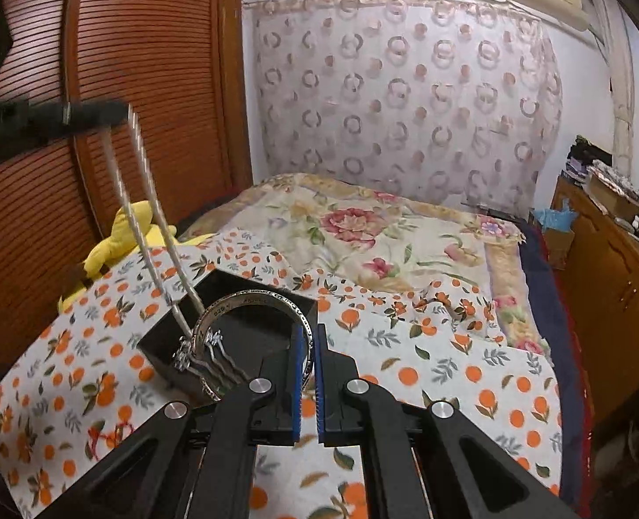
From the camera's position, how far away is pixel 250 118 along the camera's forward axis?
1.96 meters

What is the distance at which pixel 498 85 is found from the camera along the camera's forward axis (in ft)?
4.02

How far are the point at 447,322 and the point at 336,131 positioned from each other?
1.75m

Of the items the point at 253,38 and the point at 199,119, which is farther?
the point at 253,38

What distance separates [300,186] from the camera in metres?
1.30

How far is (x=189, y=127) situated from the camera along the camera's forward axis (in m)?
0.95

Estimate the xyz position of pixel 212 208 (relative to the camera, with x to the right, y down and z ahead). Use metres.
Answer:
(-0.466, -0.227, 1.111)

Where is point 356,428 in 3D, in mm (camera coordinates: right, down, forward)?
(11, 48, 66)

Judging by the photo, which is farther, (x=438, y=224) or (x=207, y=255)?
(x=438, y=224)

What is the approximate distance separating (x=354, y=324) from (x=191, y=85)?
113.5 cm

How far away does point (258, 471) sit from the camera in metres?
0.17

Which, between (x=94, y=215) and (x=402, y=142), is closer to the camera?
(x=94, y=215)

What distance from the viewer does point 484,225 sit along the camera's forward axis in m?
1.08

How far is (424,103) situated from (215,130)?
1.36m

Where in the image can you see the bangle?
(261, 297)

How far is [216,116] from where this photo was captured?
1073 mm

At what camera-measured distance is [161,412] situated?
0.06m

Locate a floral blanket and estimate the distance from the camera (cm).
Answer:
(354,233), 102.6 cm

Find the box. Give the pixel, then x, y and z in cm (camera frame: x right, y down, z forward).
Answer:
(164, 343), at (-15.5, 8.4, 23.1)

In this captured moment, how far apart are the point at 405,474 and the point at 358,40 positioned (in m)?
2.11
